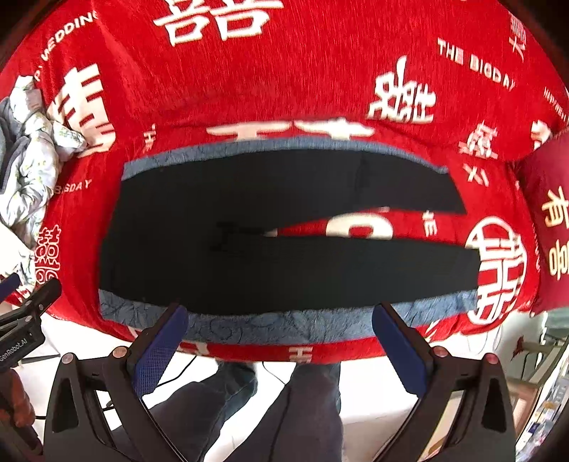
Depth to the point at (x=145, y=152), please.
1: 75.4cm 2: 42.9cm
2: 42.9cm
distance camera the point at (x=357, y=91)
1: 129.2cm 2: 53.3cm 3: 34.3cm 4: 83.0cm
3: 34.3cm
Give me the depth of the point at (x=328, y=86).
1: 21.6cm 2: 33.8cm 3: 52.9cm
2: 33.8cm
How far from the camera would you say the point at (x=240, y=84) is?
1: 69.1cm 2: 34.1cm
2: 34.1cm
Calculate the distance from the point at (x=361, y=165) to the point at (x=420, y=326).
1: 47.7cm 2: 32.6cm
2: 32.6cm
